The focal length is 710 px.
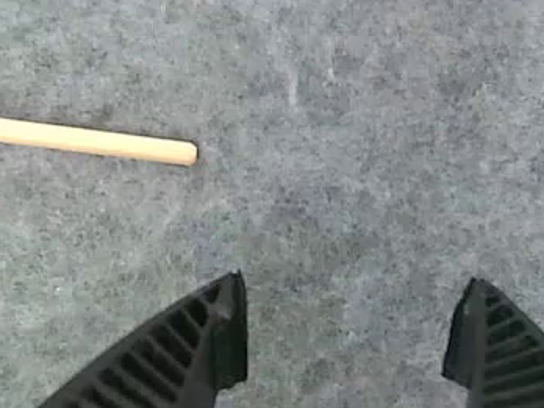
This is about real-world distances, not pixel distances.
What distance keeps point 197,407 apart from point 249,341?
5.4 cm

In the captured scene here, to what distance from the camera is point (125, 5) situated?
17.3cm

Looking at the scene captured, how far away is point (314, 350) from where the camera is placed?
6.33 inches

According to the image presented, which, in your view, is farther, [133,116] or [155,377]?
[133,116]

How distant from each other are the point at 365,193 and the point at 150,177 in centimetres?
5.1

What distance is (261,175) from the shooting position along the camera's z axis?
0.168 meters

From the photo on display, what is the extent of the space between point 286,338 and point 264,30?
0.075 metres

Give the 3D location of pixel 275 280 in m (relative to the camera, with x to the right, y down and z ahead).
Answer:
(0.001, 0.018, 0.163)

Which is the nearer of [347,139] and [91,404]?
[91,404]

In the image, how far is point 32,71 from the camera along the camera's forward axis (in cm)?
16.8

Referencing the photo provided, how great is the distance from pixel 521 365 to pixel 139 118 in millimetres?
101

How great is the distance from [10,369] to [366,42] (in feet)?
0.369

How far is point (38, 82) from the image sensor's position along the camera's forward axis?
6.60 inches

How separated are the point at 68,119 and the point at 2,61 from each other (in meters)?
0.021

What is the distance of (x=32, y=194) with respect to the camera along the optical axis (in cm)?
16.2

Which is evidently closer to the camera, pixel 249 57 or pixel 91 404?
pixel 91 404

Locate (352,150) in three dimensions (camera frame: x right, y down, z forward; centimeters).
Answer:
(1.9, -1.3, 17.1)

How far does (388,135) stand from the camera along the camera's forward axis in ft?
0.566

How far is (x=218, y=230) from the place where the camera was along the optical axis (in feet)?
0.538

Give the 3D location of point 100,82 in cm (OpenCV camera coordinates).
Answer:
(-4.1, -2.9, 16.9)

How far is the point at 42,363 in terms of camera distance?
0.510 ft
